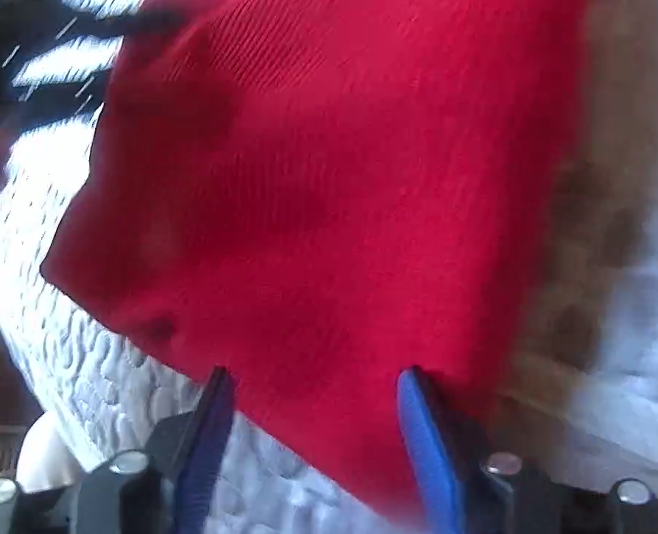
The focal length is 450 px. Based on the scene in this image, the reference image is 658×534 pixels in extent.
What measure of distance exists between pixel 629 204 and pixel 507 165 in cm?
4.9

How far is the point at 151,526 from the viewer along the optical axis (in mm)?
63

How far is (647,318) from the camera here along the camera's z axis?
114mm

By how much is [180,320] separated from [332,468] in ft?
0.281

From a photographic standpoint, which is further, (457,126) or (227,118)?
(227,118)

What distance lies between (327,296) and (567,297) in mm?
78

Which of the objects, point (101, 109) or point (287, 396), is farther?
point (101, 109)

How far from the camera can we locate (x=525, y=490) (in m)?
0.065

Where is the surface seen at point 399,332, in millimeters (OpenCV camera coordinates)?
(21, 19, 132)

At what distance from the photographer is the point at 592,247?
0.129m

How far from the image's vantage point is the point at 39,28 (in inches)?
6.49

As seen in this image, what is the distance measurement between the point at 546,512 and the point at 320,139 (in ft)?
0.420

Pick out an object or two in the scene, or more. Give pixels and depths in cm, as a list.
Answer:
- red knitted garment (330, 170): 14.9 cm

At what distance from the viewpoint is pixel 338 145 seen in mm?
147

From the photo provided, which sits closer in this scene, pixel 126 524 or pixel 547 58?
pixel 126 524

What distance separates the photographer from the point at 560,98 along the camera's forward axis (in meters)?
0.119

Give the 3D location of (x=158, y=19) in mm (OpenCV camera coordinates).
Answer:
(-91, -135, 208)

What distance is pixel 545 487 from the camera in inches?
2.57
